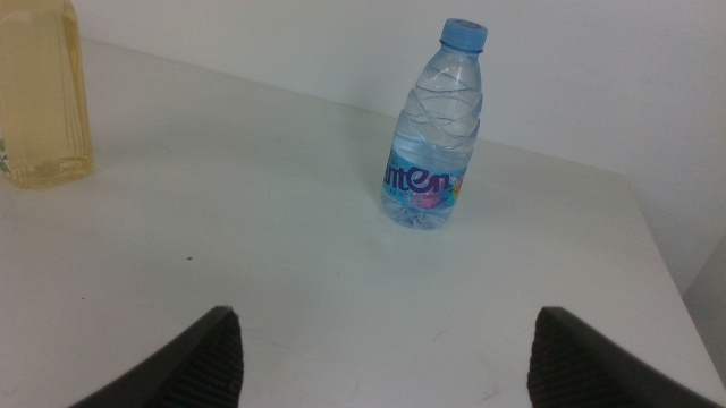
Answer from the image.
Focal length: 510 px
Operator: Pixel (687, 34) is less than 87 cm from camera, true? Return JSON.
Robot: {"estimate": true}
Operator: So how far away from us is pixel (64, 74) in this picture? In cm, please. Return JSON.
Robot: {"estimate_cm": 36}
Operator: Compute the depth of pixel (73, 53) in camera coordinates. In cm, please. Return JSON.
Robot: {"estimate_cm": 36}
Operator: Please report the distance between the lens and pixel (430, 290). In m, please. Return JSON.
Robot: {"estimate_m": 0.37}
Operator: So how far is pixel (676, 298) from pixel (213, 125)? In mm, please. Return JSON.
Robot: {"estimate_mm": 449}
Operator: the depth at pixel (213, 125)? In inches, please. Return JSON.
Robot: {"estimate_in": 21}
